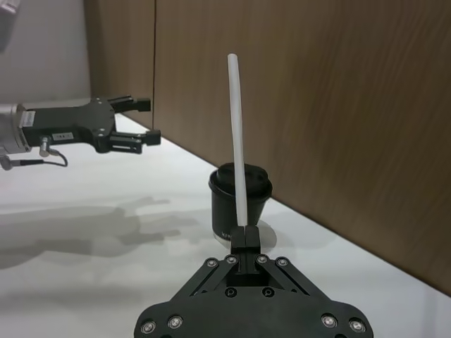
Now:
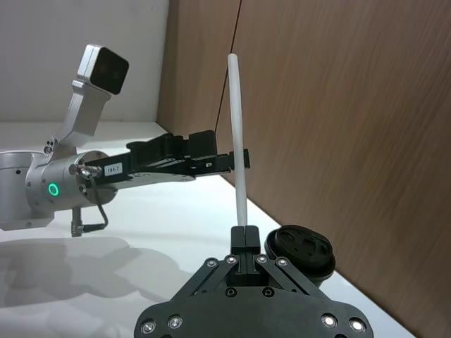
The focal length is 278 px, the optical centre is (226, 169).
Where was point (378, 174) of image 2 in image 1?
[302, 108]
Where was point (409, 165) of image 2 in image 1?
[325, 94]
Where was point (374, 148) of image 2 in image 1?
[296, 85]
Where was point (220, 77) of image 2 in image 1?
[150, 39]
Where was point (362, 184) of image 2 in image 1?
[291, 119]
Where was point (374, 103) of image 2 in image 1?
[290, 42]
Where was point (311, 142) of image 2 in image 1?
[243, 89]
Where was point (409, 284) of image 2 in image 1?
[337, 198]
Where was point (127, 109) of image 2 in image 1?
[57, 86]
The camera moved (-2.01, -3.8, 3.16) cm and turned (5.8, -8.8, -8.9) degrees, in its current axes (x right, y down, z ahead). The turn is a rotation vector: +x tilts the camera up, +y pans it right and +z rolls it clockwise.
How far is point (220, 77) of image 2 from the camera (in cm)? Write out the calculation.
In image 1: (150, 39)
Lens distortion: small
With the camera's turn undone = (150, 39) rotated by (-5.8, 8.8, 8.9) degrees = (214, 68)
Parallax in y = 68 − 77 = -9 px, too small to triangulate
Estimated depth ≈ 69.3 cm
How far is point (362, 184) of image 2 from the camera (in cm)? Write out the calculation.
In image 1: (291, 119)
Lens distortion: small
With the camera's turn undone = (291, 119) rotated by (-5.8, 8.8, 8.9) degrees = (342, 160)
Parallax in y = 160 − 184 = -24 px
Pixels from centre = 160 − 169 = -9 px
Depth = (focal length × move down − pixels from centre × move ahead) / parallax = (278 × (-3.8) − (-9) × 3.16) / (-24) = (-1056.4 − (-28.44)) / (-24) = -1027.96 / (-24) = 42.8 cm
